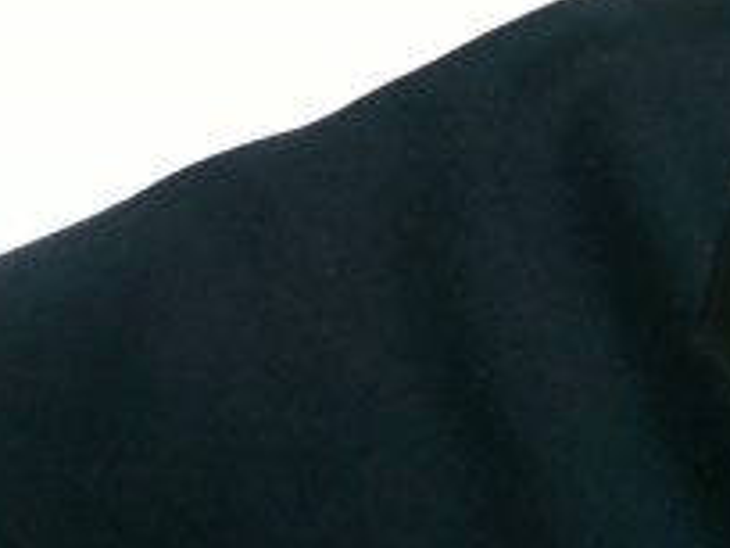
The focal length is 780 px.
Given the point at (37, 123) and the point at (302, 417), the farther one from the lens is the point at (37, 123).
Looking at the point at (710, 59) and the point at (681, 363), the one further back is the point at (710, 59).
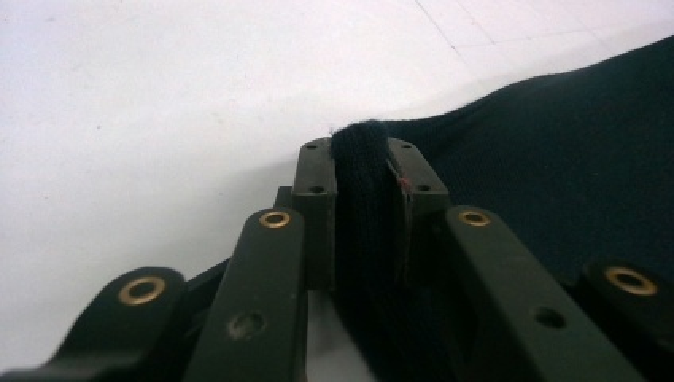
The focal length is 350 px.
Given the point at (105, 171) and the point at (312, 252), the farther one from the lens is the point at (105, 171).
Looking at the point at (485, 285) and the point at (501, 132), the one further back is the point at (501, 132).
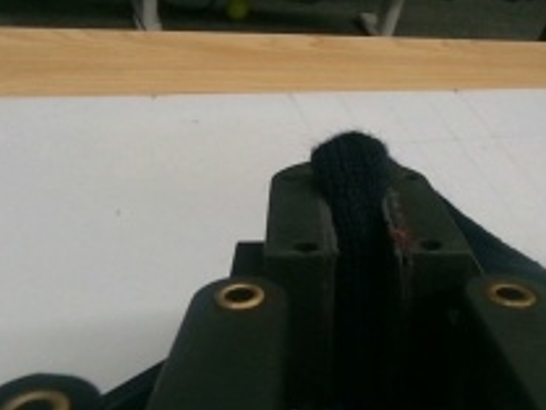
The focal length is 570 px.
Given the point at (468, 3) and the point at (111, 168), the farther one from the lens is the point at (468, 3).
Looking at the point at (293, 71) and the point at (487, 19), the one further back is the point at (487, 19).
